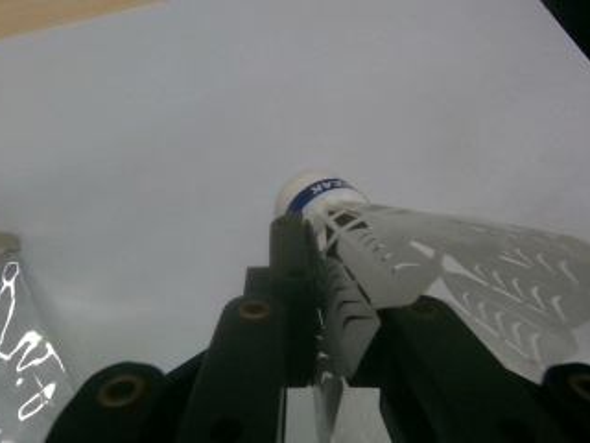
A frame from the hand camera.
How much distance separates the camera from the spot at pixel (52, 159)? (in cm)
It's roughly 26.1 cm from the lens.
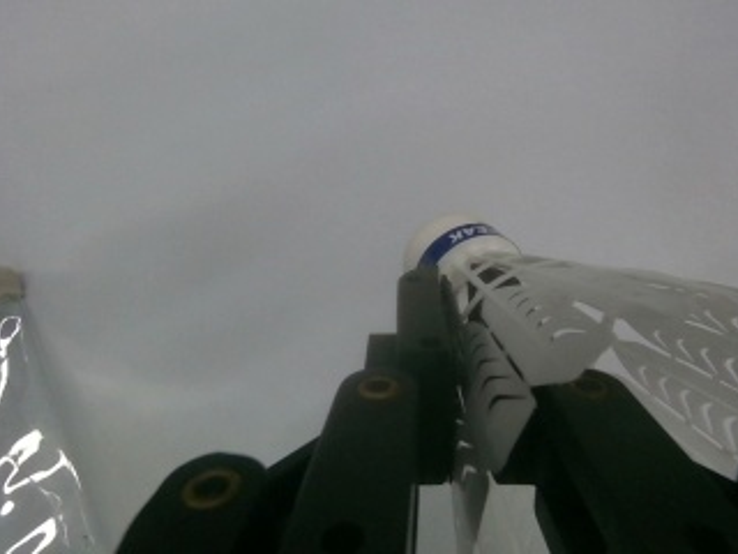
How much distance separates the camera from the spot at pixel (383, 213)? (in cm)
It's roughly 24.4 cm from the lens.
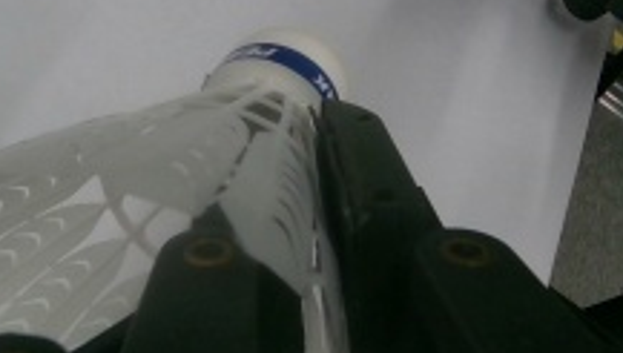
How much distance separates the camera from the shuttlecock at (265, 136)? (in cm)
It's roughly 10.4 cm from the lens.
